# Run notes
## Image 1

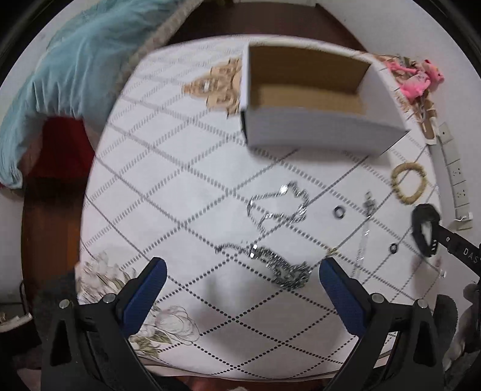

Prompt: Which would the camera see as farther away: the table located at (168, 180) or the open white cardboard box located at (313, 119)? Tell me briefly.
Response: Looks like the table.

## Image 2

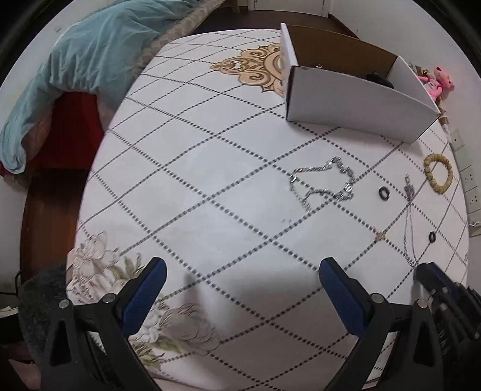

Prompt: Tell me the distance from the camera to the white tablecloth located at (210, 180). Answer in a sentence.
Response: It's 16.5 cm away.

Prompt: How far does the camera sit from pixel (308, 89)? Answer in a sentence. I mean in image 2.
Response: Its depth is about 13.3 cm.

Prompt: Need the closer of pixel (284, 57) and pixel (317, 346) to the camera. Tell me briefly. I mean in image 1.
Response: Looks like pixel (317, 346).

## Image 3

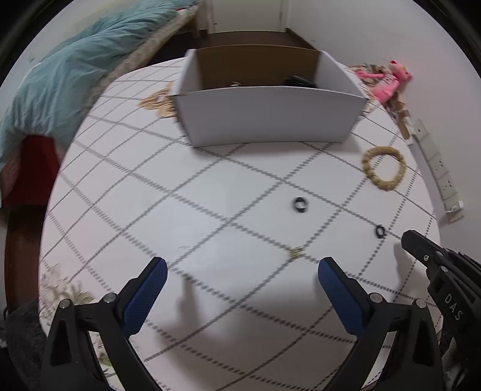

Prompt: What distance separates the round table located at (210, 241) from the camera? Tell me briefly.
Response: 14.9 cm or so.

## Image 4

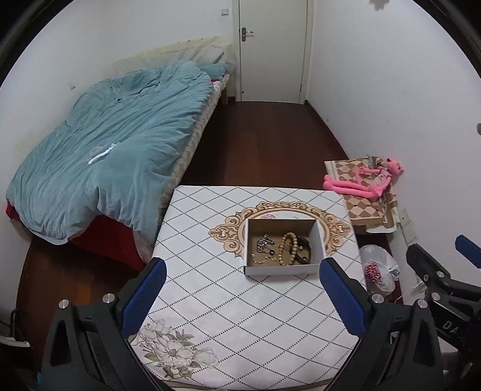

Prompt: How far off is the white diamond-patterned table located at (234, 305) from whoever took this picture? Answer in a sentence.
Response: The camera is 36.3 cm from the white diamond-patterned table located at (234, 305).

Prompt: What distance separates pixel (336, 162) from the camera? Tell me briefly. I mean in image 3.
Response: Roughly 18.1 cm.

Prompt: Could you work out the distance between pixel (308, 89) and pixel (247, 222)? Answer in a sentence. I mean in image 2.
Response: That's roughly 12.6 cm.

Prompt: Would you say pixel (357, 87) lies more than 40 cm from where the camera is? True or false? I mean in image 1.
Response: False.

